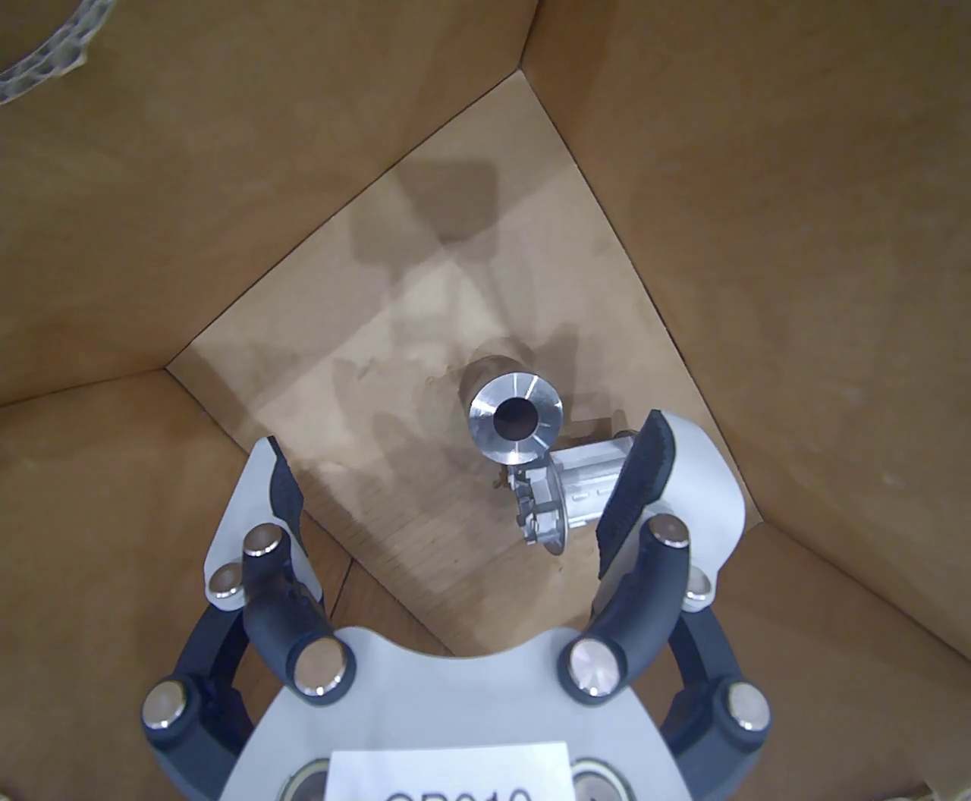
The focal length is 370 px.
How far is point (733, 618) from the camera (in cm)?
19.3
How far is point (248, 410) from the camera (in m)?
0.19
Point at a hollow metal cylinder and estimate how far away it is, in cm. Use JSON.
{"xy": [501, 384], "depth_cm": 13.8}
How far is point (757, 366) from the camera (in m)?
0.14
